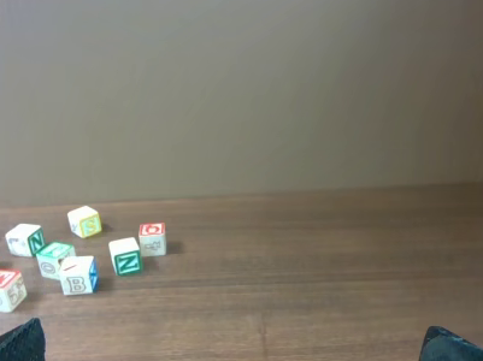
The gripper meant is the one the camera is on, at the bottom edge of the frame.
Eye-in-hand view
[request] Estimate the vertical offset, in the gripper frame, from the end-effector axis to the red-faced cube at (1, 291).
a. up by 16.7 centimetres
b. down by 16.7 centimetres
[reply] b
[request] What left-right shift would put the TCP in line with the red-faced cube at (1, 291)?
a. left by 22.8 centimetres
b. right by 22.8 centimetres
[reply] a
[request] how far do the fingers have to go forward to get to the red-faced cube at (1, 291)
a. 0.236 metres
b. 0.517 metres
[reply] a
